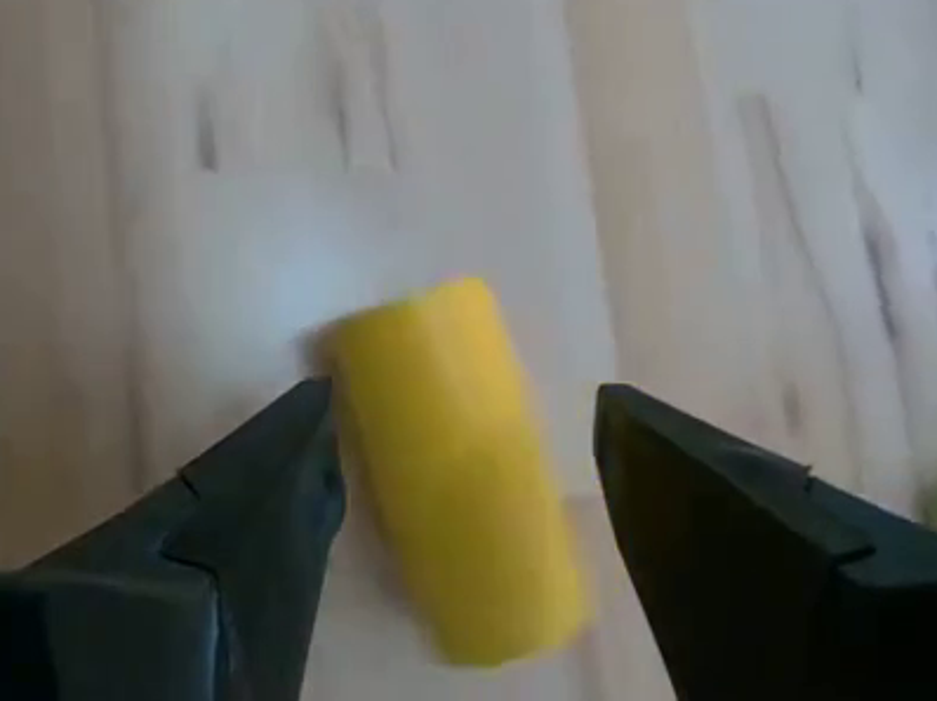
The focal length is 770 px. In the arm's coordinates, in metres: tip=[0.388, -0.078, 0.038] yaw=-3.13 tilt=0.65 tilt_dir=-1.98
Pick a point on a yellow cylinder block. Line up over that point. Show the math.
Yellow cylinder block: pixel (460, 471)
Where the gripper would land: (421, 420)
Offset right in the picture ≈ 0.007 m
Offset up in the picture ≈ -0.009 m
Picture right, in the arm's axes = (cos(yaw), sin(yaw)) = (cos(-3.13), sin(-3.13)) = (-1.000, -0.012)
Picture up, in the arm's axes = (-sin(yaw), cos(yaw)) = (0.012, -1.000)
Move = offset right × picture right + offset up × picture up = 0.007 × (-1.000, -0.012) + (-0.009) × (0.012, -1.000) = (-0.007, 0.009) m
Target = tip + move = (0.388, -0.078) + (-0.007, 0.009) = (0.381, -0.069) m
Distance to move = √((-0.007)² + 0.009²) = 0.011 m
Lined up before the move (within 0.02 m)? 0.011 < 0.02, so yes
